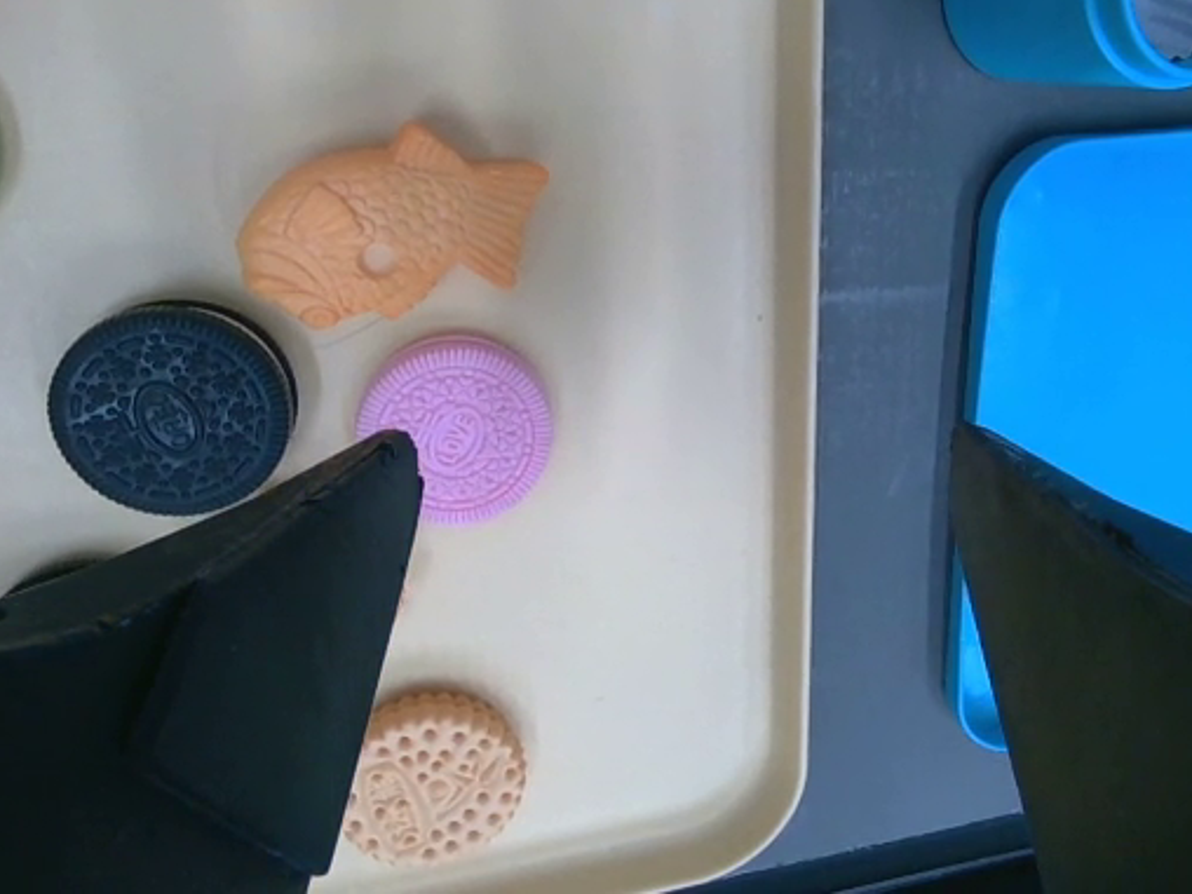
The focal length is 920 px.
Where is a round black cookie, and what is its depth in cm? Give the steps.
Location: (174, 395)
Opposite edges: (173, 301), (173, 515)
Size in pixels = 515 - 301 = 214 px
True size: about 4.6 cm
Depth = focal length * true size / size in pixels = 920 * 4.6 / 214 = 19.8 cm
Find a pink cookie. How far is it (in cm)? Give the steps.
Location: (465, 395)
Opposite edges: (405, 350), (520, 498)
Size in pixels = sqrt((520 - 405)^2 + (498 - 350)^2) = 187 px
True size: about 4.5 cm
Depth = focal length * true size / size in pixels = 920 * 4.5 / 187 = 22.1 cm
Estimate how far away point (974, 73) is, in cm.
22.4
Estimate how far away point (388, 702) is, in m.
0.231
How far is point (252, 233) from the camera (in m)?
0.178
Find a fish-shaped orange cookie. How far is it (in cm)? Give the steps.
Location: (357, 235)
Opposite edges: (243, 263), (544, 183)
Size in pixels = sqrt((544 - 243)^2 + (263 - 183)^2) = 311 px
True size: about 6.2 cm
Depth = focal length * true size / size in pixels = 920 * 6.2 / 311 = 18.3 cm
